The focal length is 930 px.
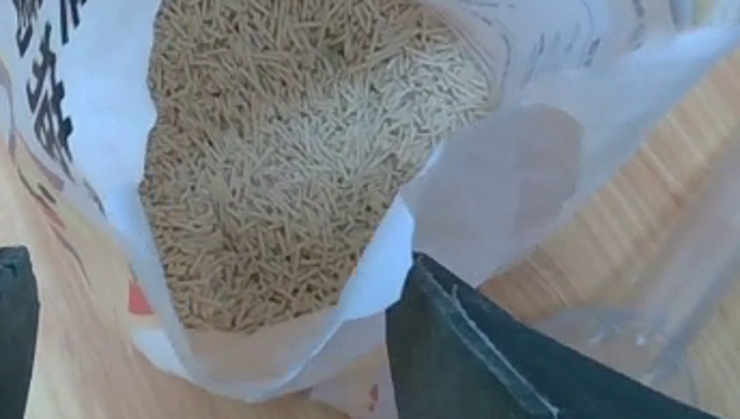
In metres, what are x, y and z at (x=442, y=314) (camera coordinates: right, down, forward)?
(0.008, 0.013, 0.118)

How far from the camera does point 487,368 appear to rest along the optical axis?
0.327 ft

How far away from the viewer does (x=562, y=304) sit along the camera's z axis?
0.350 meters

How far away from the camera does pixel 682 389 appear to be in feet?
1.137

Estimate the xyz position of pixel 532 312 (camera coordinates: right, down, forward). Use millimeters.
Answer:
(56, 37, 348)

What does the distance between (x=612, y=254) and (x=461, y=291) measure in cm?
24.4

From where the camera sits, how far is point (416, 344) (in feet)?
0.427

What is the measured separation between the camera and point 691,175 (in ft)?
1.225

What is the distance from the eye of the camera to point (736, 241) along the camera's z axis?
0.367 meters

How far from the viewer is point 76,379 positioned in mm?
316

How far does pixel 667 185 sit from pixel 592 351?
72 mm

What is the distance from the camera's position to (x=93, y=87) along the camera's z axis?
150 millimetres
